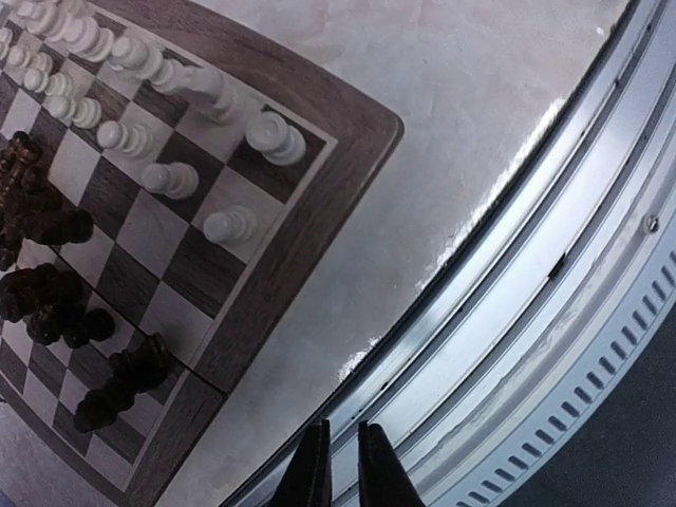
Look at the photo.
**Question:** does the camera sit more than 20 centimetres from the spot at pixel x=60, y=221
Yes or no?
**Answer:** No.

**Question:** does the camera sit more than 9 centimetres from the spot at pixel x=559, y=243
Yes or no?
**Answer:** Yes.

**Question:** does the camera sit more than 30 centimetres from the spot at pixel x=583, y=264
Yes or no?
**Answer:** No.

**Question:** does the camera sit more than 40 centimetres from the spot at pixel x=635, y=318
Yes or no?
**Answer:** No.

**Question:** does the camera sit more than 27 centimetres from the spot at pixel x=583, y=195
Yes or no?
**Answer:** No.

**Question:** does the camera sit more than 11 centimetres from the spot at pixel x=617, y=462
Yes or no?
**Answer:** Yes.

